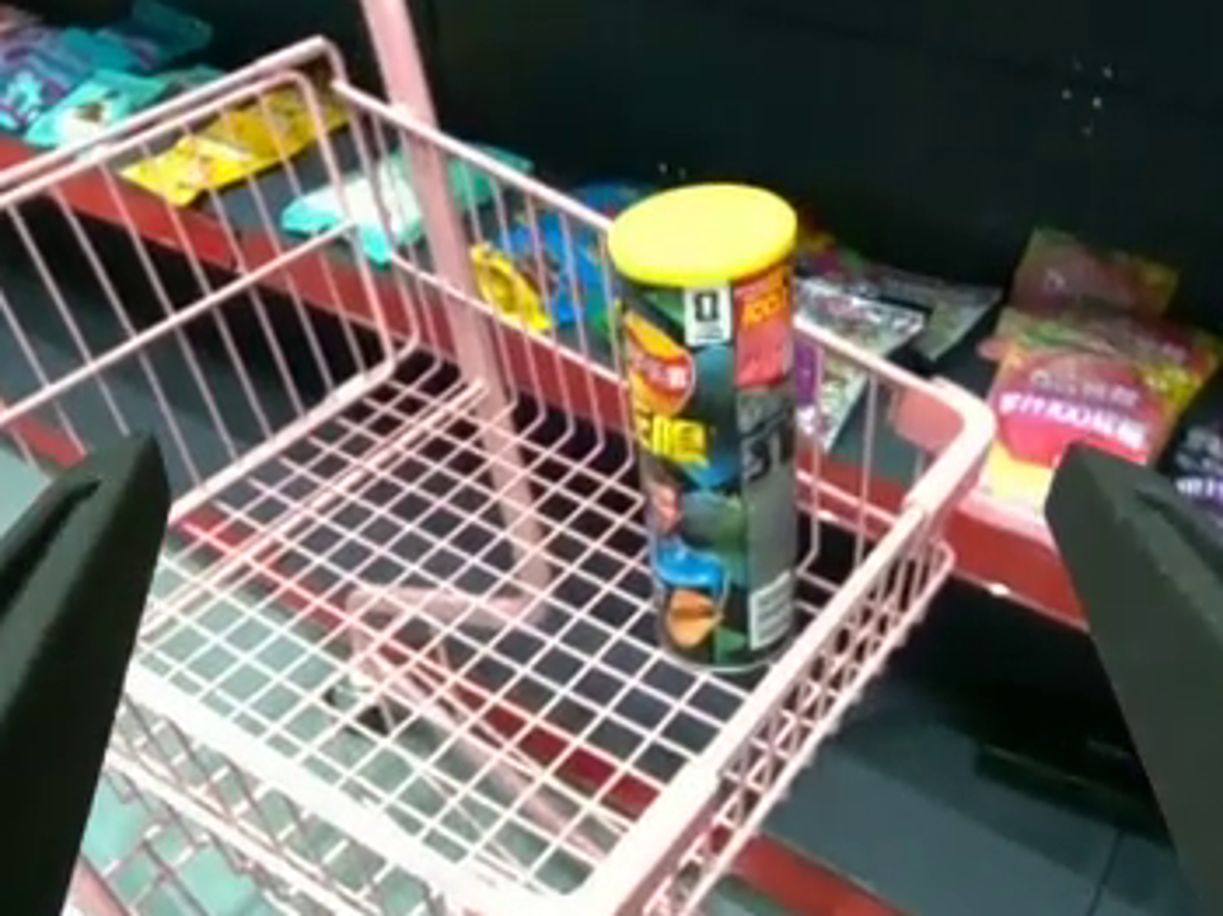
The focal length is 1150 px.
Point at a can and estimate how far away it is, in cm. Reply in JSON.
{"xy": [707, 235], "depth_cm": 41.3}
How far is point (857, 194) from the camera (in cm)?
96.1
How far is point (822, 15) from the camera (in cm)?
89.5
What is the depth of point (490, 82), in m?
1.117
